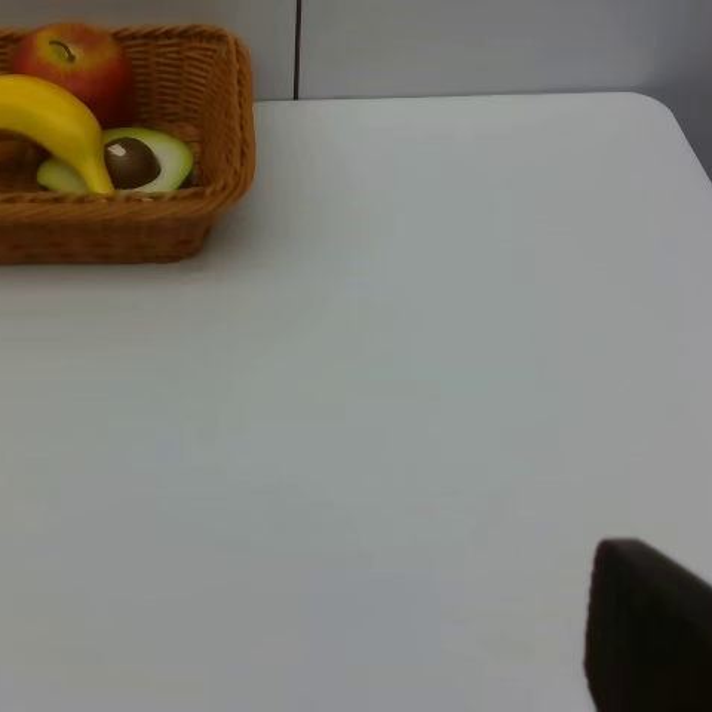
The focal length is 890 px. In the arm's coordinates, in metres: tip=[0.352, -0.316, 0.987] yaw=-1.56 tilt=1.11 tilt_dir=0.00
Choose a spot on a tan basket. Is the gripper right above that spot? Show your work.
Tan basket: pixel (14, 230)
Spot straight below the gripper: below the image
Error right in the image ≈ -0.124 m
Error up in the image ≈ 0.309 m
Image right, in the arm's axes = (cos(yaw), sin(yaw)) = (cos(-1.56), sin(-1.56)) = (0.011, -1.000)
Image up, in the arm's axes = (-sin(yaw), cos(yaw)) = (1.000, 0.011)
Move = error right × image right + error up × image up = -0.124 × (0.011, -1.000) + 0.309 × (1.000, 0.011) = (0.308, 0.127) m
Goal = tip + move = (0.352, -0.316) + (0.308, 0.127) = (0.660, -0.189) m
Length of the move = √(0.308² + 0.127²) = 0.333 m
Lined up (within 0.02 m)? 0.333 ≥ 0.02, so no
